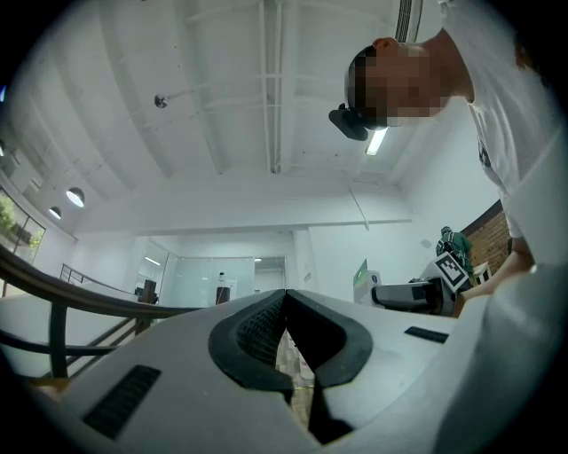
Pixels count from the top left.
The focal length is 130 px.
Now find how far point 398,169 is from point 330,227.
A: 1.37 m B: 2.68 m C: 5.27 m

B

Quick check: how far is point 258,203 from point 266,151?
A: 0.49 m B: 1.07 m

B

At what distance from the camera does point 398,169 appear?
A: 2.79 m B: 0.78 m C: 1.83 m D: 1.20 m

A

